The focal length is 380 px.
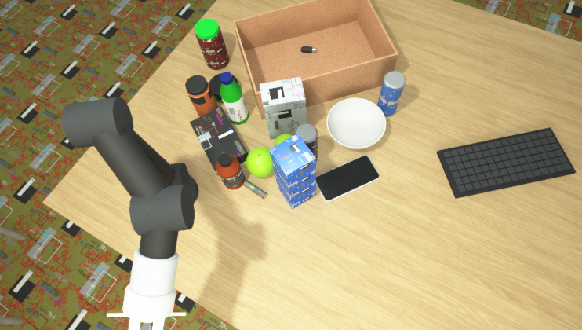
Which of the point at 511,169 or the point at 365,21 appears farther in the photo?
the point at 365,21

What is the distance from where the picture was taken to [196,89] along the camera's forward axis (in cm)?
96.3

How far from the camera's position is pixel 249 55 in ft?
3.813

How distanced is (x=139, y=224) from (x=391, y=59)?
74.2 centimetres

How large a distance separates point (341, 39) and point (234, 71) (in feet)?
1.108

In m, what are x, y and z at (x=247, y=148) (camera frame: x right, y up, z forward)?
(-0.117, 0.045, 1.027)

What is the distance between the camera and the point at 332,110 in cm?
101.2

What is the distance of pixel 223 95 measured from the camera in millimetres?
951

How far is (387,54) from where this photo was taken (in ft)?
3.415

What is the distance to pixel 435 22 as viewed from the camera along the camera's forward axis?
117.8 cm

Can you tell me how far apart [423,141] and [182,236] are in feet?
2.182

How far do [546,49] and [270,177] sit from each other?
0.879 m

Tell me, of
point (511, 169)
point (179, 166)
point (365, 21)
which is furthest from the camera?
point (365, 21)

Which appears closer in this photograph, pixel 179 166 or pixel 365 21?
pixel 179 166

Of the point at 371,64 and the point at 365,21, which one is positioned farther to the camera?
the point at 365,21

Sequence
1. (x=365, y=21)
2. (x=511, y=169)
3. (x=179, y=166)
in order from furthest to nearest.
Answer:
(x=365, y=21)
(x=511, y=169)
(x=179, y=166)

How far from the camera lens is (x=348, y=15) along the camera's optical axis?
45.96 inches

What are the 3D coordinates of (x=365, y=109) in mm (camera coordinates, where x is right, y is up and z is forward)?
(199, 149, 1029)

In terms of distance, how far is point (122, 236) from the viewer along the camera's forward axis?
94.0 centimetres

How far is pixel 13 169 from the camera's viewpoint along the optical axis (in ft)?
6.372

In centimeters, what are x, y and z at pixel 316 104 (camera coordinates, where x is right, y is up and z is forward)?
(7.1, 17.1, 107.3)

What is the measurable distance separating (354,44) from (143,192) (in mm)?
822

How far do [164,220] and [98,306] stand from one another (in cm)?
134.2
